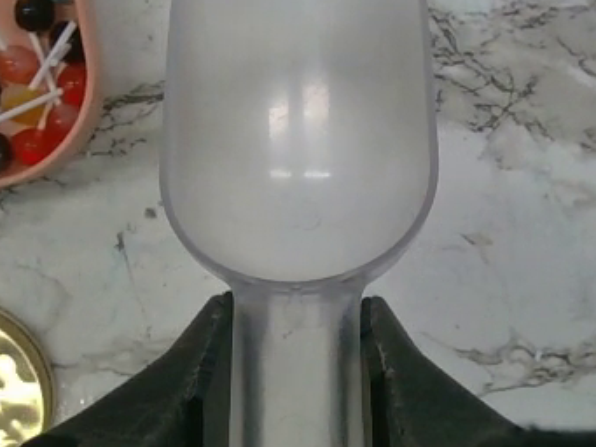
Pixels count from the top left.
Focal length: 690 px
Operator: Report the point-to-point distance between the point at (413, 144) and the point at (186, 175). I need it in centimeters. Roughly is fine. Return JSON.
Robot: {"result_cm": 5}
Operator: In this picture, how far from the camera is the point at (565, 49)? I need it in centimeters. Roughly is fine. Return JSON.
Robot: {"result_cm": 29}
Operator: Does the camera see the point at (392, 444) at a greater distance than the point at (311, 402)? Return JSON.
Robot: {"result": false}
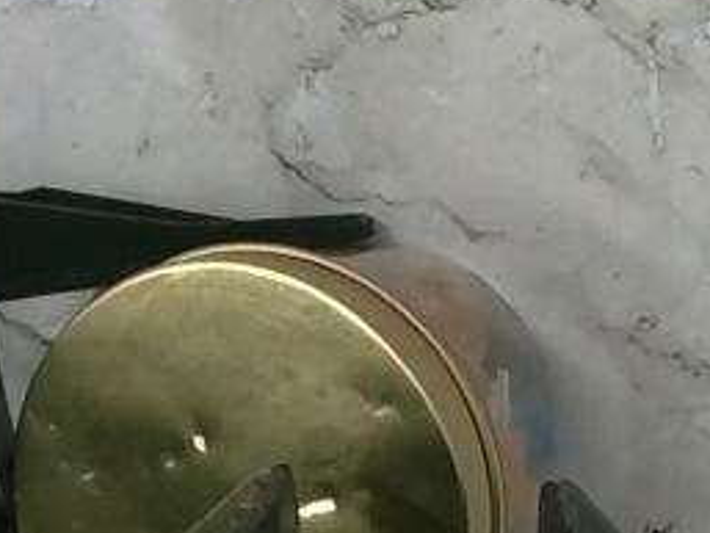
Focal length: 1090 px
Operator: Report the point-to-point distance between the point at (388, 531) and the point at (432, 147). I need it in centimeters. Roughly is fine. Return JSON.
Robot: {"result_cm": 9}
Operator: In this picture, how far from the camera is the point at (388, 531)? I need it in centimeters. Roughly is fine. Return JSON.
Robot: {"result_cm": 16}
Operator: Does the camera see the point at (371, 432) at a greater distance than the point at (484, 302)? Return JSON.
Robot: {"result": false}
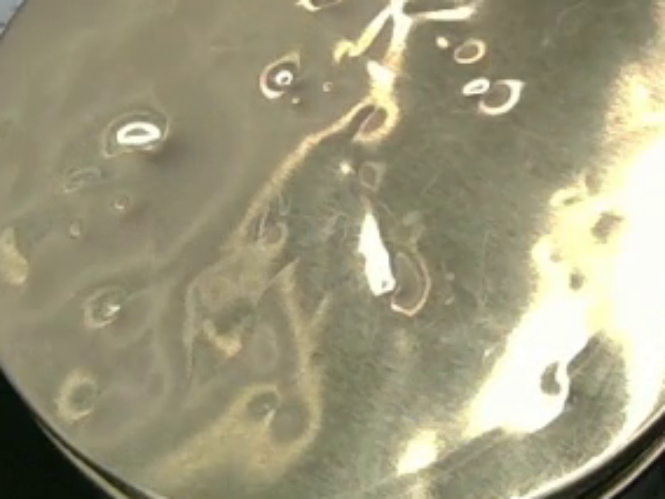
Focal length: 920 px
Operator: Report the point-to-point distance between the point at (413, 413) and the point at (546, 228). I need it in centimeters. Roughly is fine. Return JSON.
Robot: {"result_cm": 2}
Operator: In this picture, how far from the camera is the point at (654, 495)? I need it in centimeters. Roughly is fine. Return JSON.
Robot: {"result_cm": 14}
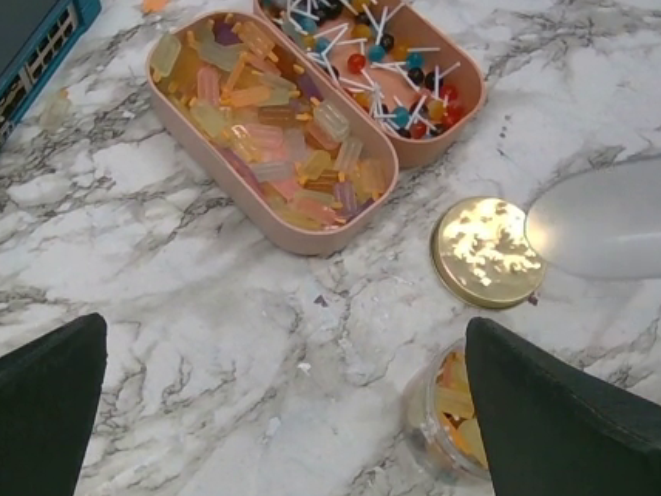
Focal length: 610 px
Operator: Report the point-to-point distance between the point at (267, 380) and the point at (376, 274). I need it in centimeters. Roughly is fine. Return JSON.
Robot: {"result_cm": 11}
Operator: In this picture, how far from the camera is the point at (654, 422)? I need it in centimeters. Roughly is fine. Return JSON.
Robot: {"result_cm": 8}
